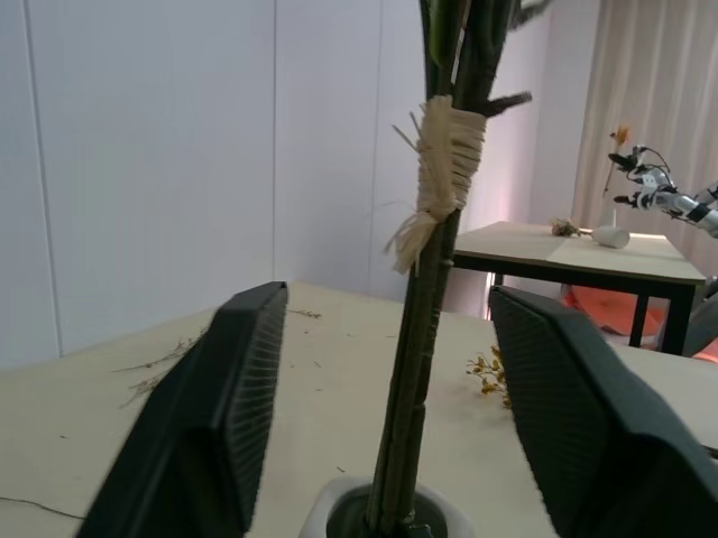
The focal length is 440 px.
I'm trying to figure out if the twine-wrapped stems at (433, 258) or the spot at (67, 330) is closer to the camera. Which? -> twine-wrapped stems at (433, 258)
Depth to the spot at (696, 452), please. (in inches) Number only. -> 2.4
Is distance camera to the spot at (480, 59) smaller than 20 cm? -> Yes
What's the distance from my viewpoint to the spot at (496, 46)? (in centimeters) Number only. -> 8.3
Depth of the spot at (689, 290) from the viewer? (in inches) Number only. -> 41.0
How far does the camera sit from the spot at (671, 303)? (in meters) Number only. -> 1.067
